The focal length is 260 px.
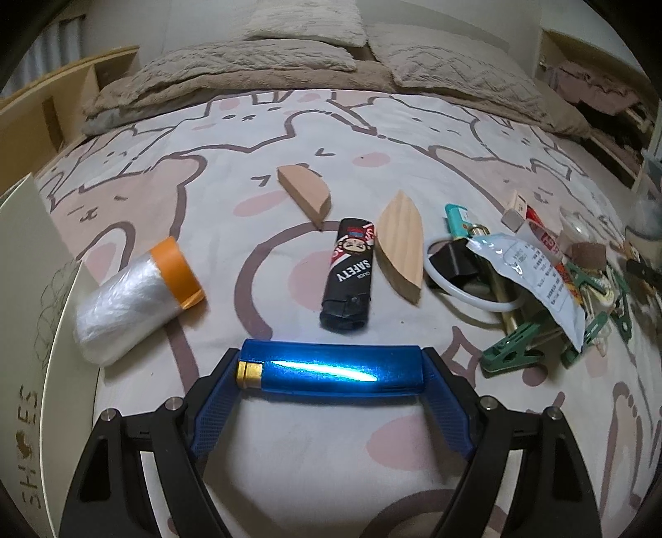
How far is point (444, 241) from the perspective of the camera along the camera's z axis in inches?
6.94

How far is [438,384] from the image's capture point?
8.4cm

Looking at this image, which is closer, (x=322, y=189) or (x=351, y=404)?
(x=351, y=404)

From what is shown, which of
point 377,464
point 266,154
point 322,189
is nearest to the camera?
point 377,464

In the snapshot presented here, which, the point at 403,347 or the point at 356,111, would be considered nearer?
the point at 403,347

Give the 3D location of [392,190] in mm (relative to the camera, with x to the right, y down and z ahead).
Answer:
(58, -84, 215)

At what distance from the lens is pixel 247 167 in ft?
0.812

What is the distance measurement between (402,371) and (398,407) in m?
0.022

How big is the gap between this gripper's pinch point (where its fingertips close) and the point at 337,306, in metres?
0.024

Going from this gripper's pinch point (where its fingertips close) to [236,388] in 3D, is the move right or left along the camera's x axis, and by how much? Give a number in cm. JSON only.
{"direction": "left", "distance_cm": 4.0}

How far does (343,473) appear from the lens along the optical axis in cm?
8.7

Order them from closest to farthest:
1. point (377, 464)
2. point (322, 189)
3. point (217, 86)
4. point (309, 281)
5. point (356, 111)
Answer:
point (377, 464)
point (309, 281)
point (322, 189)
point (356, 111)
point (217, 86)

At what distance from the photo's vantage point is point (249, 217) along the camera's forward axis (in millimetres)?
193

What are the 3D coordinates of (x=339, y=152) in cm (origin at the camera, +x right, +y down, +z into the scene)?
(1.3, -14.9, 26.1)

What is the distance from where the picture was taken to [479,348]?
12.2cm

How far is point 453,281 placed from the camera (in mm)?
138

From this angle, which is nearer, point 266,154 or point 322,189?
point 322,189

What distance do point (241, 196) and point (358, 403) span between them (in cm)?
19.4

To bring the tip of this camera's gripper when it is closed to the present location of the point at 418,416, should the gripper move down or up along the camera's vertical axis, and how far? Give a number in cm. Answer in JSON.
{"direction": "down", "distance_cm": 2.8}

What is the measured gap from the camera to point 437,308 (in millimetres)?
139

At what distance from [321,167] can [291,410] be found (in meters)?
0.222

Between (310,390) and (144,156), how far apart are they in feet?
1.423

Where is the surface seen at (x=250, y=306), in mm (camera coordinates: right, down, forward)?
(-44, 13, 141)

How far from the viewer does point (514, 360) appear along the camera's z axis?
10.8cm

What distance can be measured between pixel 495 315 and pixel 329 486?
0.437 feet

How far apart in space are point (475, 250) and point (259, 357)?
0.424 ft

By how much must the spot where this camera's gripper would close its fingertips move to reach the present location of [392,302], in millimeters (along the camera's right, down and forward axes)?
(37, -24, 12)
